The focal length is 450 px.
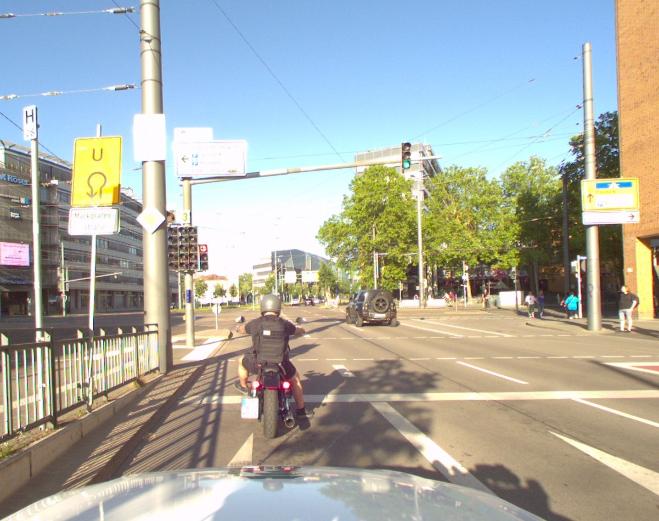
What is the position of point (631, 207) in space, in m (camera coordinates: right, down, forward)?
(11.79, -1.97, 20.29)

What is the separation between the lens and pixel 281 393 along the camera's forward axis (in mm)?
4590

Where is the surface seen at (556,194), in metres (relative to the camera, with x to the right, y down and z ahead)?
(30.49, -8.60, 68.47)

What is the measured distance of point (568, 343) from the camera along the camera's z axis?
15.3 m

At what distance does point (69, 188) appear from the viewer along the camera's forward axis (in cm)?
505

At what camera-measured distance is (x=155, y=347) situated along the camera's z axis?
7977mm

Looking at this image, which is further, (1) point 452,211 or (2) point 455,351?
(1) point 452,211

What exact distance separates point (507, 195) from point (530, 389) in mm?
67148

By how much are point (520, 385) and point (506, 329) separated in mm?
13702

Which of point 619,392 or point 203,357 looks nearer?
point 619,392

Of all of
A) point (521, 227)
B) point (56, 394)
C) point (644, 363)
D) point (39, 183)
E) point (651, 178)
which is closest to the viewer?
point (56, 394)

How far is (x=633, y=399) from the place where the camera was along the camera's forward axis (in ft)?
23.5

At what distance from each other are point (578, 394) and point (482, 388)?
1315mm

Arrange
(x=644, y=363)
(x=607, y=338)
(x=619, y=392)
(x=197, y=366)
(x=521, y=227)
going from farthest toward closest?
(x=521, y=227) → (x=607, y=338) → (x=644, y=363) → (x=197, y=366) → (x=619, y=392)

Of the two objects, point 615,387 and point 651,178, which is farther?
point 651,178

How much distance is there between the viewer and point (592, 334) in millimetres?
18617

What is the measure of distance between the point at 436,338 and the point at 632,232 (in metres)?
13.0

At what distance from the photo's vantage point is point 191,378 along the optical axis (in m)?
7.92

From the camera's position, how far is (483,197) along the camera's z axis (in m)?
64.0

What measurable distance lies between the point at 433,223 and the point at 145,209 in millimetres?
59704

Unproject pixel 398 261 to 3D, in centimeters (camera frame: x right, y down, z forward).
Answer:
(943, 33, 6780)

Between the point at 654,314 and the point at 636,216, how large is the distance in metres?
5.91

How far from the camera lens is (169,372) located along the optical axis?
817cm
